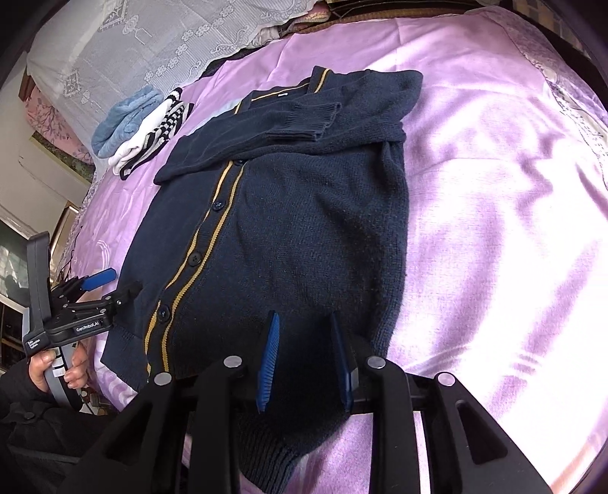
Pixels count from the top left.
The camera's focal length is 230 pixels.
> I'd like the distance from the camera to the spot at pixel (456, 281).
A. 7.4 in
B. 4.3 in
B.
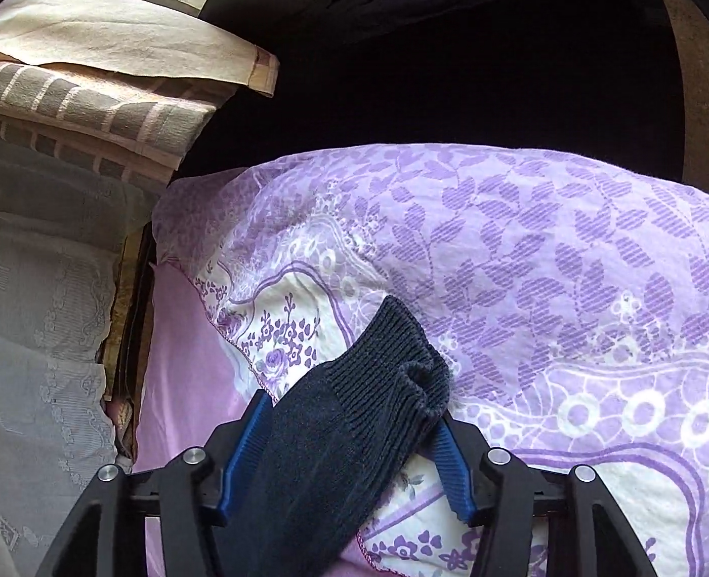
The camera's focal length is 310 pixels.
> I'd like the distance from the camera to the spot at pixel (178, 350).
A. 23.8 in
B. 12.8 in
B.
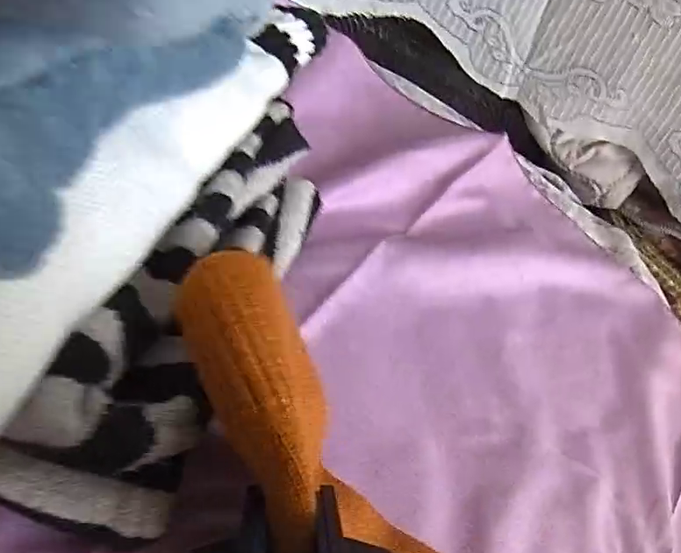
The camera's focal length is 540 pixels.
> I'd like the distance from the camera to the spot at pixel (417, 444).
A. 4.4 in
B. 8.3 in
B.
